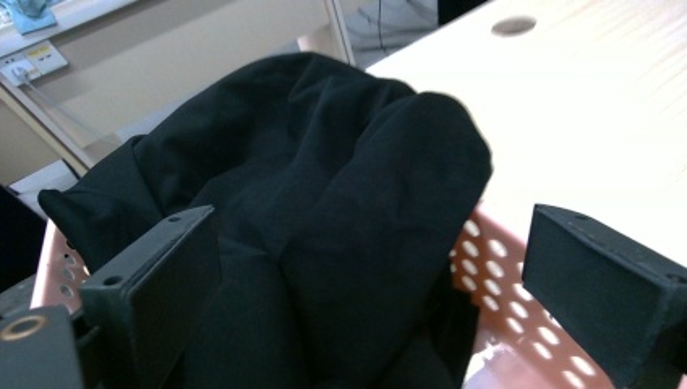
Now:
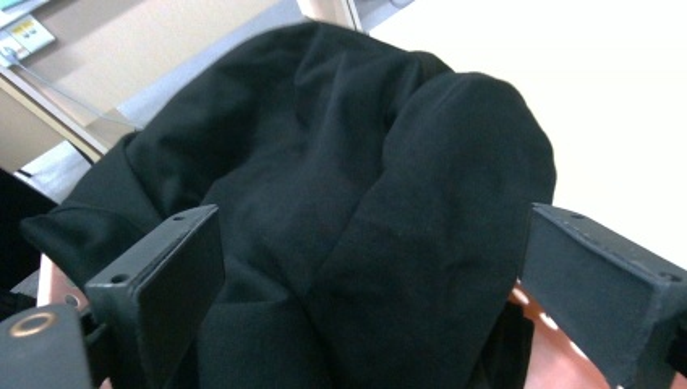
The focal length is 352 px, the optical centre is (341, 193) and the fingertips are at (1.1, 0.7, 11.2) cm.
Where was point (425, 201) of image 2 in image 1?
[381, 178]
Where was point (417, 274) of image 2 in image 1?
[372, 236]
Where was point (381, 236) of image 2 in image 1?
[345, 204]
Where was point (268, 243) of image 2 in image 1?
[252, 222]
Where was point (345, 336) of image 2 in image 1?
[311, 287]
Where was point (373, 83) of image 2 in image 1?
[351, 98]
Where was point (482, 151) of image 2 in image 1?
[430, 146]
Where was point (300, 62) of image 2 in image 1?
[294, 84]
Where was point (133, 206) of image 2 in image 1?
[135, 195]
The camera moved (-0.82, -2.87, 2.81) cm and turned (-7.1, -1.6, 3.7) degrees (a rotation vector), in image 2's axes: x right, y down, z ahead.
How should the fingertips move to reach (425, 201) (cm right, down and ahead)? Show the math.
In image 1: (381, 178)
Lens distortion: small
Corrected for the turn = (381, 178) rotated by (7.1, 1.6, -3.7) degrees = (389, 131)
Parallax in y = 131 − 201 = -70 px
Pixels from centre = 131 − 193 = -62 px
Depth = (focal length × move down − pixels from centre × move ahead) ÷ parallax = (352 × (-2.87) − (-62) × 2.81) ÷ (-70) = (-1010.24 − (-174.22)) ÷ (-70) = -836.02 ÷ (-70) = 11.9 cm
Right of the camera = (x − centre x) × depth ÷ focal length = (425 − 341) × 11.9 ÷ 352 = 2.8 cm
Down from the camera = (y − centre y) × depth ÷ focal length = (201 − 193) × 11.9 ÷ 352 = 0.3 cm
Offset = (right, down, depth) − fingertips = (2.8, 0.3, 11.9) − (1.1, 0.7, 11.2) = (1.7, -0.4, 0.7) cm
Would closing now pinch that exact spot? maybe
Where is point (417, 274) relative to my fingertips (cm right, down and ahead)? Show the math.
In image 1: (372, 236)
Lens distortion: small
Corrected for the turn = (372, 236) rotated by (7.1, 1.6, -3.7) degrees = (383, 190)
Parallax in y = 190 − 274 = -84 px
Pixels from centre = 190 − 193 = -3 px
Depth = (focal length × move down − pixels from centre × move ahead) ÷ parallax = (352 × (-2.87) − (-3) × 2.81) ÷ (-84) = (-1010.24 − (-8.43)) ÷ (-84) = -1001.81 ÷ (-84) = 11.9 cm
Right of the camera = (x − centre x) × depth ÷ focal length = (417 − 341) × 11.9 ÷ 352 = 2.6 cm
Down from the camera = (y − centre y) × depth ÷ focal length = (274 − 193) × 11.9 ÷ 352 = 2.7 cm
Offset = (right, down, depth) − fingertips = (2.6, 2.7, 11.9) − (1.1, 0.7, 11.2) = (1.5, 2.0, 0.7) cm
Would closing now pinch that exact spot? no
